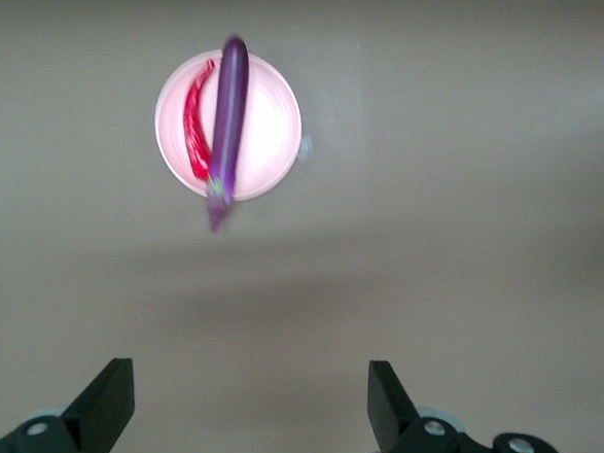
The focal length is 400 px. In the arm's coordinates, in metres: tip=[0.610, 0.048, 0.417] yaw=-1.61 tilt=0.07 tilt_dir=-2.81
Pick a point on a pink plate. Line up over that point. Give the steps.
Pink plate: pixel (275, 120)
Going straight down, the gripper lands at: (263, 216)
Error right in the image ~ 0.020 m
Error up in the image ~ 0.136 m
Image right, in the arm's axes = (cos(yaw), sin(yaw)) = (cos(-1.61), sin(-1.61)) = (-0.039, -0.999)
Image up, in the arm's axes = (-sin(yaw), cos(yaw)) = (0.999, -0.039)
Move = error right * image right + error up * image up = 0.020 * (-0.039, -0.999) + 0.136 * (0.999, -0.039) = (0.135, -0.025) m
Target = tip + move = (0.610, 0.048) + (0.135, -0.025) = (0.745, 0.023) m
Distance to move = sqrt(0.135**2 + (-0.025)**2) = 0.137 m
Already lined up (within 0.02 m)? 0.137 >= 0.02, so no
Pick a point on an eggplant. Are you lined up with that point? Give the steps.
Eggplant: pixel (228, 110)
Going straight down, the gripper lands at: (263, 216)
Error right in the image ~ -0.041 m
Error up in the image ~ 0.146 m
Image right, in the arm's axes = (cos(yaw), sin(yaw)) = (cos(-1.61), sin(-1.61)) = (-0.039, -0.999)
Image up, in the arm's axes = (-sin(yaw), cos(yaw)) = (0.999, -0.039)
Move = error right * image right + error up * image up = -0.041 * (-0.039, -0.999) + 0.146 * (0.999, -0.039) = (0.147, 0.035) m
Target = tip + move = (0.610, 0.048) + (0.147, 0.035) = (0.757, 0.083) m
Distance to move = sqrt(0.147**2 + 0.035**2) = 0.151 m
Lined up (within 0.02 m)? 0.151 >= 0.02, so no
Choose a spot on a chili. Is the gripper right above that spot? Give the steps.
Chili: pixel (194, 120)
Going straight down, the gripper lands at: (263, 216)
Error right in the image ~ -0.090 m
Error up in the image ~ 0.137 m
Image right, in the arm's axes = (cos(yaw), sin(yaw)) = (cos(-1.61), sin(-1.61)) = (-0.039, -0.999)
Image up, in the arm's axes = (-sin(yaw), cos(yaw)) = (0.999, -0.039)
Move = error right * image right + error up * image up = -0.090 * (-0.039, -0.999) + 0.137 * (0.999, -0.039) = (0.140, 0.085) m
Target = tip + move = (0.610, 0.048) + (0.140, 0.085) = (0.750, 0.133) m
Distance to move = sqrt(0.140**2 + 0.085**2) = 0.164 m
Lined up (within 0.02 m)? 0.164 >= 0.02, so no
